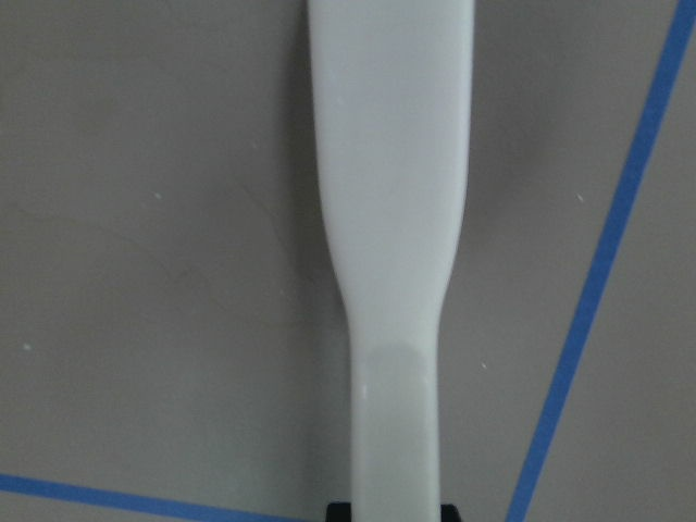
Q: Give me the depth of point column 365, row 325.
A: 17.5 cm
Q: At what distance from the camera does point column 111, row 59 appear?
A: 20.8 cm
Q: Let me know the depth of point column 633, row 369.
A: 25.0 cm
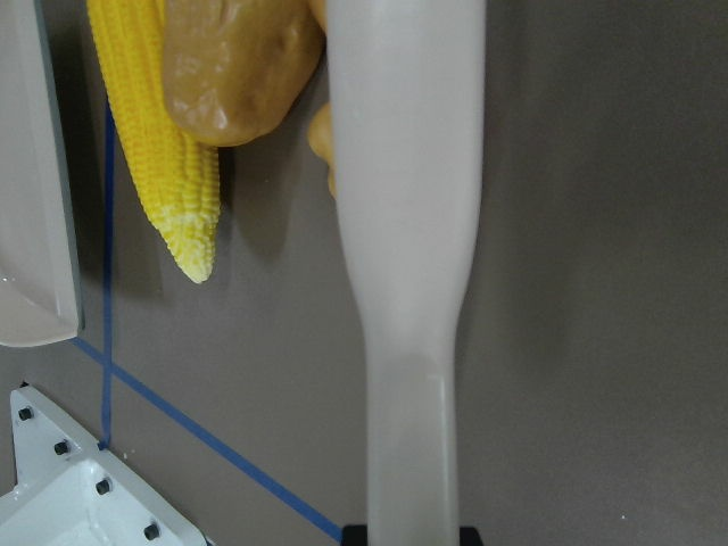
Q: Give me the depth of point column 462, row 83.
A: 12.2 cm
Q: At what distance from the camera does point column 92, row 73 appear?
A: 33.1 cm
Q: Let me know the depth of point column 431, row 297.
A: 12.4 cm
